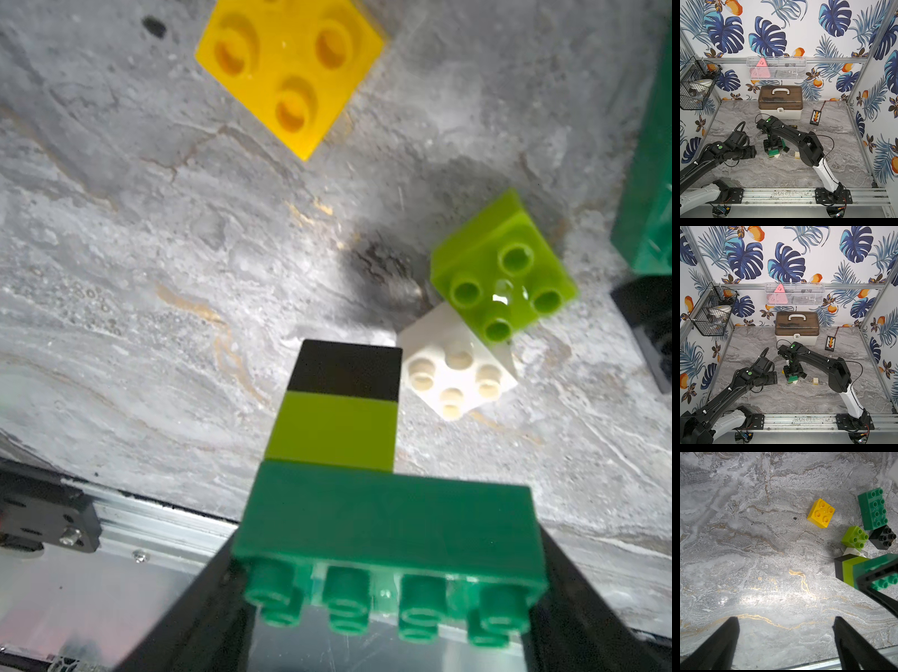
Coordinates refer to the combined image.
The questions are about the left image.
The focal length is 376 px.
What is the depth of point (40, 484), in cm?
24.3
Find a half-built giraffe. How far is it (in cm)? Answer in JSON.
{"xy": [347, 430], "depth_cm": 9.2}
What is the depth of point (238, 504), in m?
0.24
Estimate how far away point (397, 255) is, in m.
0.13
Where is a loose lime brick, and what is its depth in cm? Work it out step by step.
Location: (504, 273)
Edge pixels: (449, 303), (546, 241)
Size in pixels = √((546 − 449)² + (303 − 241)²) = 115 px
True size ≈ 3.1 cm
Distance = focal length × true size / size in pixels = 376 × 3.1 / 115 = 10.1 cm
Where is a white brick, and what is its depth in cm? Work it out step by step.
Location: (456, 371)
Edge pixels: (423, 316), (484, 403)
Size in pixels = √((484 − 423)² + (403 − 316)²) = 106 px
True size ≈ 3.7 cm
Distance = focal length × true size / size in pixels = 376 × 3.7 / 106 = 13.1 cm
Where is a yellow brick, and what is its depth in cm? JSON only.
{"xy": [288, 65], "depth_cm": 8.6}
